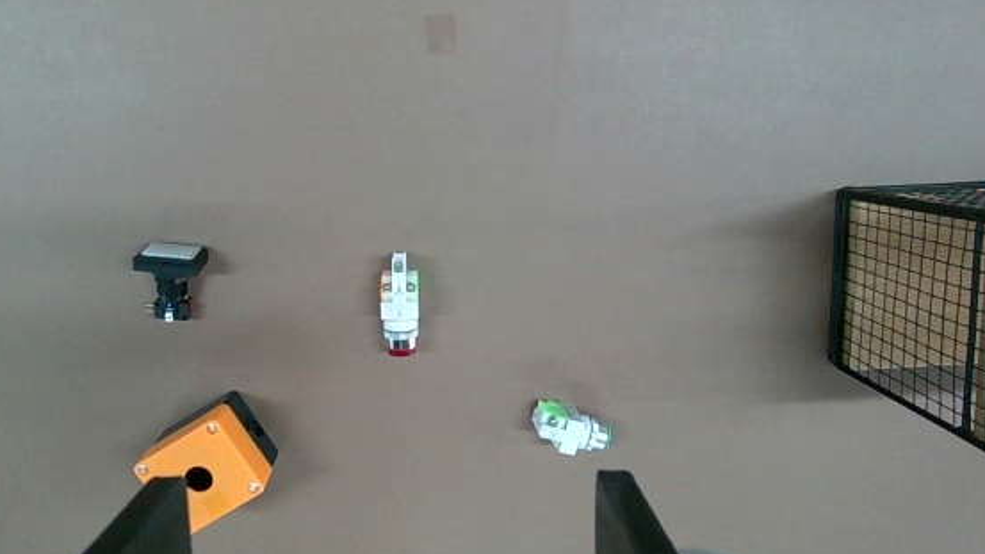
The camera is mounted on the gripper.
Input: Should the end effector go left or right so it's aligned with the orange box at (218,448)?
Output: left
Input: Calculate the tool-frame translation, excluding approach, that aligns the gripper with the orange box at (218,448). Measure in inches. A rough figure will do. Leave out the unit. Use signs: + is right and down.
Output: (-6, 5)
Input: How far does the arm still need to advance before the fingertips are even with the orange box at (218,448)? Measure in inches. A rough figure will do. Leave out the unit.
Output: 14
